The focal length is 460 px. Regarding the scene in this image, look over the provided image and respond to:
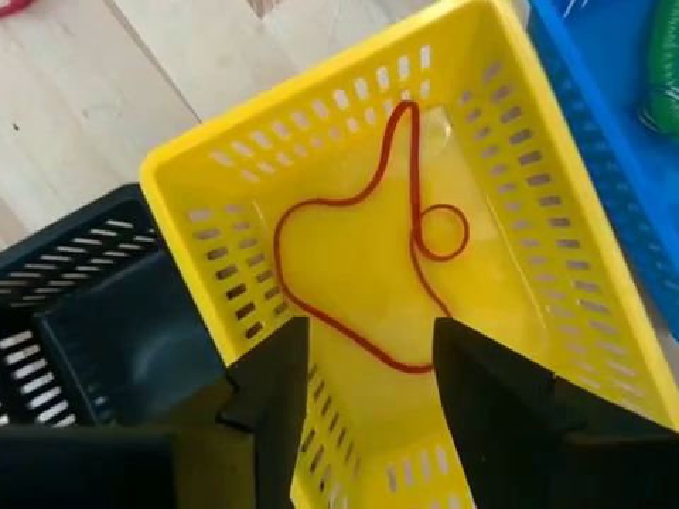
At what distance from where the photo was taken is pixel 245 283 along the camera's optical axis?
16.1 centimetres

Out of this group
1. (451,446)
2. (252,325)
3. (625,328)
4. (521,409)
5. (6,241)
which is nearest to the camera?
(521,409)

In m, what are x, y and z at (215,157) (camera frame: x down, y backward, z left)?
(-0.030, -0.142, 0.039)

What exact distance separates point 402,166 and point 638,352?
0.10 meters

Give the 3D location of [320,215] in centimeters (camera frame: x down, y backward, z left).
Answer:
(-1.6, -18.4, 0.8)

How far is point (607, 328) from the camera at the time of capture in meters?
0.14

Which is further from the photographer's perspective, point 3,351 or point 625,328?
point 3,351

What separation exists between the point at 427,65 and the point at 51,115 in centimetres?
16.0

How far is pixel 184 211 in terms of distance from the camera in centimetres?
14.1

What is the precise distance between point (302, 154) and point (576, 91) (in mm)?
90

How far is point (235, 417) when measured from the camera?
0.199 feet

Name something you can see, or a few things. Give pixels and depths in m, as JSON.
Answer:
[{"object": "yellow basket", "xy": [555, 284], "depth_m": 0.163}]

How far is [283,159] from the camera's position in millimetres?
168

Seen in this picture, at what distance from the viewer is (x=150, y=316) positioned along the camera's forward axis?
20.0cm

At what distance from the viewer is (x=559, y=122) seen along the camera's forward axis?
121 millimetres

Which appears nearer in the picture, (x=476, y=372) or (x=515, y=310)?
(x=476, y=372)

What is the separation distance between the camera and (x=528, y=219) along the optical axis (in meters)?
0.16

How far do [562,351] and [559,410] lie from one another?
0.13m
